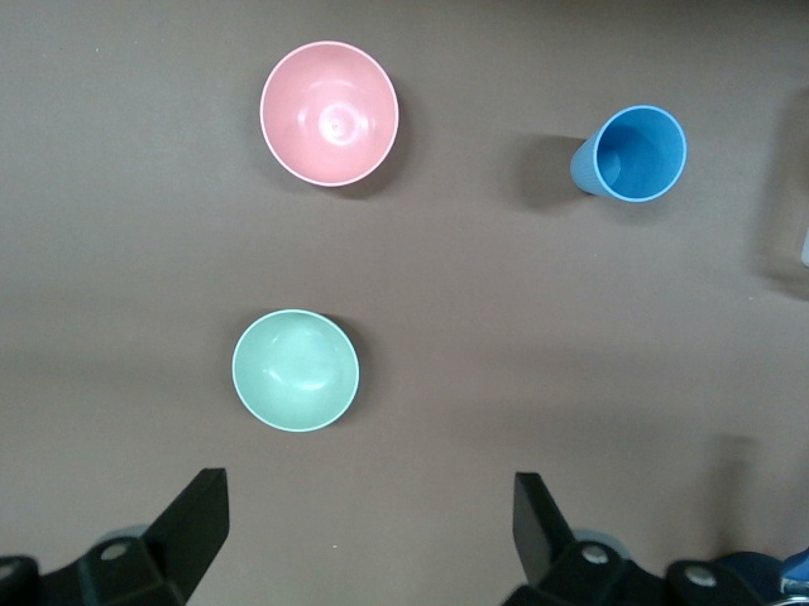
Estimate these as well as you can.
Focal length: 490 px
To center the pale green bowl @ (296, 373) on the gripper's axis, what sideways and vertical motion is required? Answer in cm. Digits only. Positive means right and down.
-11.5, 6.6
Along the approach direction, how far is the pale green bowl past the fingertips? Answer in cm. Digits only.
40.1
